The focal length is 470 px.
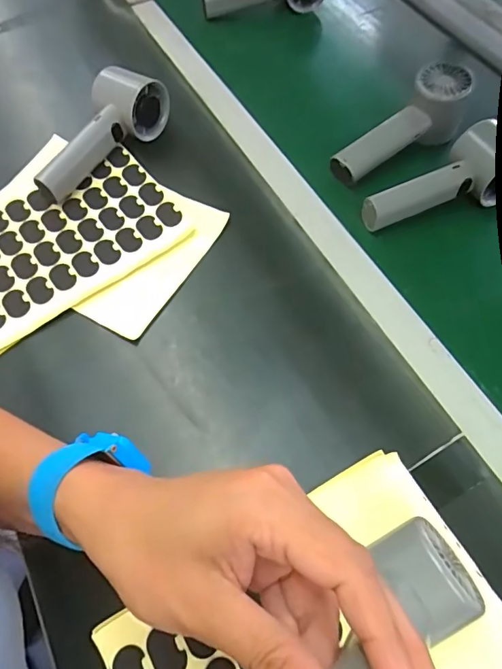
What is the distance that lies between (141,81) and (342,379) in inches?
13.55

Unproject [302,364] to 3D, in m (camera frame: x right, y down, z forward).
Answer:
(0.041, 0.024, 0.374)

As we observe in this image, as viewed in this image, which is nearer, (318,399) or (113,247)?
(318,399)

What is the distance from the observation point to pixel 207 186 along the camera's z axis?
451 mm

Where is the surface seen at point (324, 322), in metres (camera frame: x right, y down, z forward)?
(0.060, -0.010, 0.381)

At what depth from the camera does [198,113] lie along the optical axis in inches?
19.67

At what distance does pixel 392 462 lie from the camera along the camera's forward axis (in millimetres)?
321

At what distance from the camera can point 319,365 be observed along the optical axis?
14.62 inches

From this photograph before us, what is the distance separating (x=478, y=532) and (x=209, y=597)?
0.23 metres

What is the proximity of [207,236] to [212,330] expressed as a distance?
0.313ft

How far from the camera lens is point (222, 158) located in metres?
0.47

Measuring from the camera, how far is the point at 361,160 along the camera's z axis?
457 mm

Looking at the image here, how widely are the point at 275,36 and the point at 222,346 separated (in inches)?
18.45

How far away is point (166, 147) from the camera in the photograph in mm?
489

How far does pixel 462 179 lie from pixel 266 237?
0.18m

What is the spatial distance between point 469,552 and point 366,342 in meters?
0.16

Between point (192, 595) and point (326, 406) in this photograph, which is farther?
point (326, 406)

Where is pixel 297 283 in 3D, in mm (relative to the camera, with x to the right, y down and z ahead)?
(40, -44, 398)

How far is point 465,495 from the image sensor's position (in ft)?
1.04

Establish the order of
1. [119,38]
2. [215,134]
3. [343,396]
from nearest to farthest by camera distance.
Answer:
[343,396]
[215,134]
[119,38]

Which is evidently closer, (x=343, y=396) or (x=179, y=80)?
(x=343, y=396)

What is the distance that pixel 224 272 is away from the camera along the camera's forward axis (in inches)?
16.30

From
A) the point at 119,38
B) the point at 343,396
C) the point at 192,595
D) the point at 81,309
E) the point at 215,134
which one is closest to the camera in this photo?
the point at 192,595
